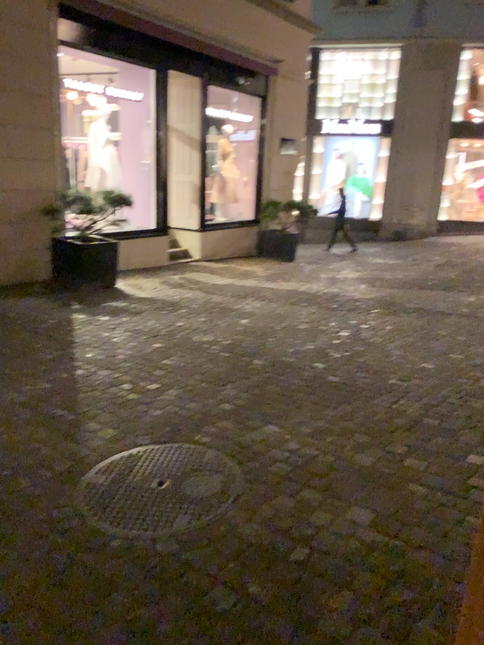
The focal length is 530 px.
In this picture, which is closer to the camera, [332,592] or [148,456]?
[332,592]

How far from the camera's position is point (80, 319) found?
4.73 meters

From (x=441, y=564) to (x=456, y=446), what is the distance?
955mm

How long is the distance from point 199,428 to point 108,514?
0.78 m

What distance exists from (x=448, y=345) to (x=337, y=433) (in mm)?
1977

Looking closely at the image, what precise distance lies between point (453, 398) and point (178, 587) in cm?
219

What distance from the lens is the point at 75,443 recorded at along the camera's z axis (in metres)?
2.57

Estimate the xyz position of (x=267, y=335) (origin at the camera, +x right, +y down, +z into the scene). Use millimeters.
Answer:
(218, 164, 4418)

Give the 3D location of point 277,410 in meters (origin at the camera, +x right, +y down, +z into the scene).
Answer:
(0.20, 0.54, 2.99)

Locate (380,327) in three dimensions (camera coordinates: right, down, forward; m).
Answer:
(1.24, 0.11, 4.70)

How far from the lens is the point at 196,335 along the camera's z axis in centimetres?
439

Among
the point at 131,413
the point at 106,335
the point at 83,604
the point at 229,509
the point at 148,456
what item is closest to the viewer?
the point at 83,604

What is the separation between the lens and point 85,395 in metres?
3.15

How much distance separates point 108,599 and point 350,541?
831 mm

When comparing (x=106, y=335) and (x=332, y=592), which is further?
(x=106, y=335)

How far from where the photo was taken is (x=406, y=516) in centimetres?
203

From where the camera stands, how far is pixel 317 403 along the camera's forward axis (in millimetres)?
3105

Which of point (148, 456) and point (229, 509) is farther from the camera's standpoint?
point (148, 456)

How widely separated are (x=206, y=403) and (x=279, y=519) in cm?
116

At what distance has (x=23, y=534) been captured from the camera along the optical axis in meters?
1.93

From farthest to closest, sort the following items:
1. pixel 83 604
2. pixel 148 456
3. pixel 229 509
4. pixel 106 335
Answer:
pixel 106 335
pixel 148 456
pixel 229 509
pixel 83 604

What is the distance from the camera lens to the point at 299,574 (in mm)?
1724

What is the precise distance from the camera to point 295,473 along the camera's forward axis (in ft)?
7.59
